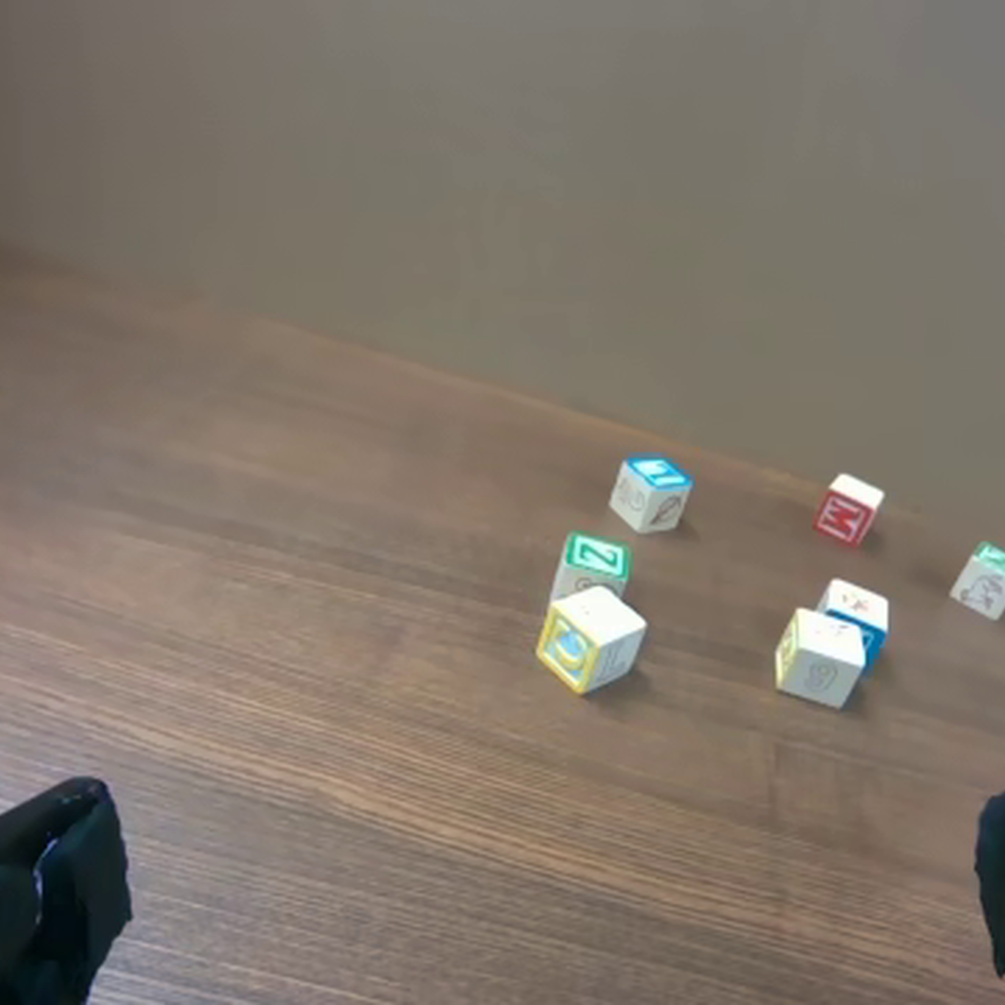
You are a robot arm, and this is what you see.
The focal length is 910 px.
- I'm about to grab the airplane cube at pixel (587, 643). How wide is it? No need to be exact.
- Looks like 0.04 metres.
